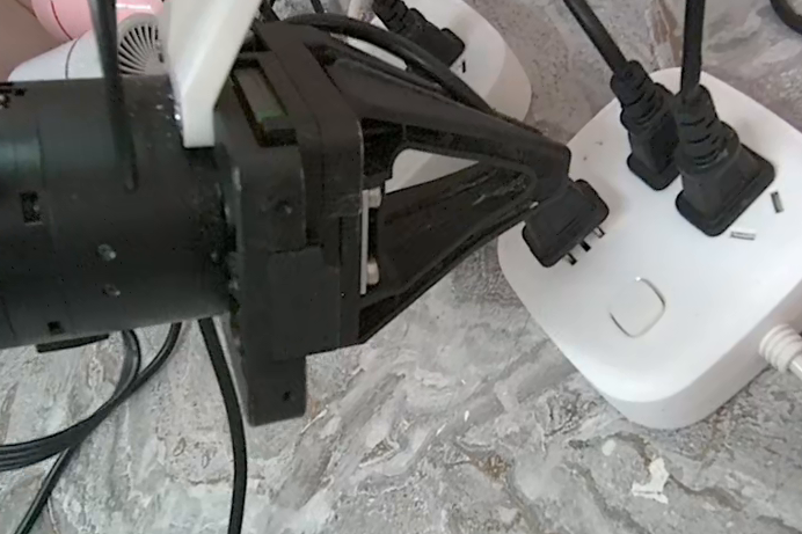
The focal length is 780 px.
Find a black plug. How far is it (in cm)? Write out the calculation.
Pixel: (582, 214)
Edges: (530, 248), (597, 193)
Apparent size = √((597 - 530)² + (248 - 193)²) = 87 px
True size ≈ 2.8 cm
Distance from the camera = focal length × true size / apparent size = 780 × 2.8 / 87 = 25.1 cm
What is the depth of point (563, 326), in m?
0.26
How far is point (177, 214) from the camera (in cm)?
16.7
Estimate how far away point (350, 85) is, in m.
0.17
